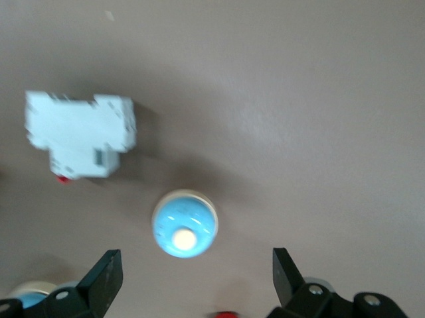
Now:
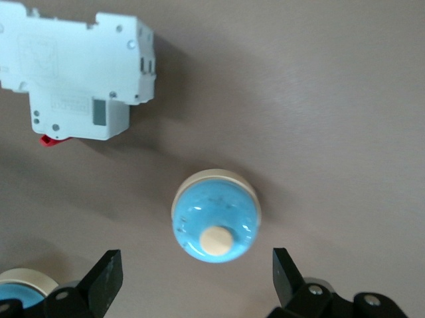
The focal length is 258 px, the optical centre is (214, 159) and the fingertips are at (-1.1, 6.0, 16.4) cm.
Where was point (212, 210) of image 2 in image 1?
[181, 218]
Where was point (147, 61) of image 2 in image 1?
[130, 123]
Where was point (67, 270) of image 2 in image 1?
[71, 278]
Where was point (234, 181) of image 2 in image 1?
[195, 197]
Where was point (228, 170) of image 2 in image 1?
[192, 190]
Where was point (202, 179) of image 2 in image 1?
[173, 197]
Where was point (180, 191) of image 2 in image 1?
[158, 207]
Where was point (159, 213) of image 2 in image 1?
[143, 225]
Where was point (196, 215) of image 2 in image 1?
[169, 223]
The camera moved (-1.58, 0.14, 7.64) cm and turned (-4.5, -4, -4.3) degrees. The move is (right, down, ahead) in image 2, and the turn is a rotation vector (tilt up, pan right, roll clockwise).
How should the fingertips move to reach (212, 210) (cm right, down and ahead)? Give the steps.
Same point in image 1: (181, 218)
Lens distortion: small
Corrected for the turn = (181, 218) rotated by (4.5, 4, 4.3) degrees = (196, 195)
Shift in x = 196 - 212 = -16 px
Pixels from centre = 196 - 214 = -18 px
Depth = (focal length · move right - pixels from centre · move ahead) / shift = (258 · (-1.58) - (-18) · 7.64) / (-16) = (-407.64 - (-137.52)) / (-16) = -270.12 / (-16) = 16.9 cm
Right of the camera = (x - centre x) · depth / focal length = (212 - 214) · 16.9 / 258 = -0.1 cm
Down from the camera = (y - centre y) · depth / focal length = (210 - 159) · 16.9 / 258 = 3.3 cm
Offset = (right, down, depth) - fingertips = (-0.1, 3.3, 16.9) - (-1.1, 6.0, 16.4) = (1.0, -2.7, 0.5) cm
Between the fingers? no
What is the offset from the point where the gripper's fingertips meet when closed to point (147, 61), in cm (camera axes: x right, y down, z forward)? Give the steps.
Same point in image 1: (130, 123)
Lens distortion: small
Corrected for the turn = (130, 123) rotated by (4.5, 4, 4.3) degrees = (152, 97)
Shift in y = 97 - 61 = 36 px
Pixels from centre = 97 - 159 = -62 px
Depth = (focal length · move down - pixels from centre · move ahead) / shift = (258 · 0.14 - (-62) · 7.64) / 36 = (36.12 - (-473.68)) / 36 = 509.8 / 36 = 14.2 cm
Right of the camera = (x - centre x) · depth / focal length = (147 - 214) · 14.2 / 258 = -3.7 cm
Down from the camera = (y - centre y) · depth / focal length = (61 - 159) · 14.2 / 258 = -5.4 cm
Offset = (right, down, depth) - fingertips = (-3.7, -5.4, 14.2) - (-1.1, 6.0, 16.4) = (-2.6, -11.4, -2.2) cm
Between the fingers? no
